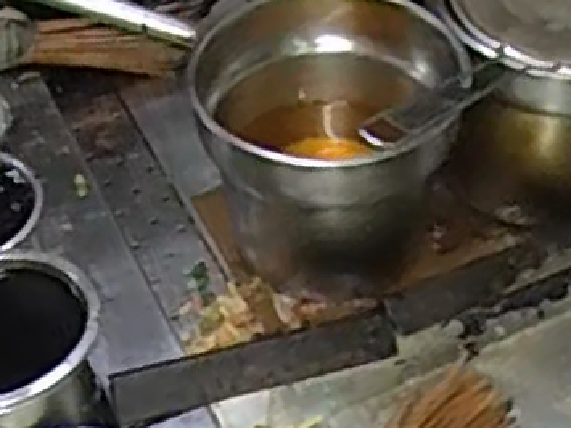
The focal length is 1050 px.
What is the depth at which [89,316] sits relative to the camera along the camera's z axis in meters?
0.81

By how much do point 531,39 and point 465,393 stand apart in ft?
1.03

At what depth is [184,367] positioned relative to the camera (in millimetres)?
900

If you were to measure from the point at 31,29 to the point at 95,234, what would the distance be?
305mm

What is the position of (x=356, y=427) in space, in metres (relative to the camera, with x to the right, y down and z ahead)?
(0.059, 0.179, 0.913)

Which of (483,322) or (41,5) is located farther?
(41,5)

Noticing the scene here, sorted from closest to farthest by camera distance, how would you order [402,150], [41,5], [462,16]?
[402,150] → [462,16] → [41,5]

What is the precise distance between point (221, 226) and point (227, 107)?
0.14 meters

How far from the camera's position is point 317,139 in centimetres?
100.7

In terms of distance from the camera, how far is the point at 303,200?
880 millimetres

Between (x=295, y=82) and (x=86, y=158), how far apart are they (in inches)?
10.16

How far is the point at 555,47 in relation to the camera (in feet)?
3.07

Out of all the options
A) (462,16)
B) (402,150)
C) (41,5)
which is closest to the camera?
(402,150)

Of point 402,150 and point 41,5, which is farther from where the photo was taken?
point 41,5

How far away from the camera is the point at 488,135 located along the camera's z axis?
38.40 inches

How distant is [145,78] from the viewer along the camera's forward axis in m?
1.24

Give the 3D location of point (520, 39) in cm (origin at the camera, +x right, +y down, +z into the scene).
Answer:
(20.6, -15.4, 93.1)

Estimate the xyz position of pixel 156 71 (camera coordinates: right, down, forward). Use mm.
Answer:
(-151, -167, 1226)

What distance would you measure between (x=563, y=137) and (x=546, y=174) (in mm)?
46

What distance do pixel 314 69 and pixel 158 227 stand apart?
0.23 m

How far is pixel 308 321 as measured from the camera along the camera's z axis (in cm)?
96.4

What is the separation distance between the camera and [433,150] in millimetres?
862
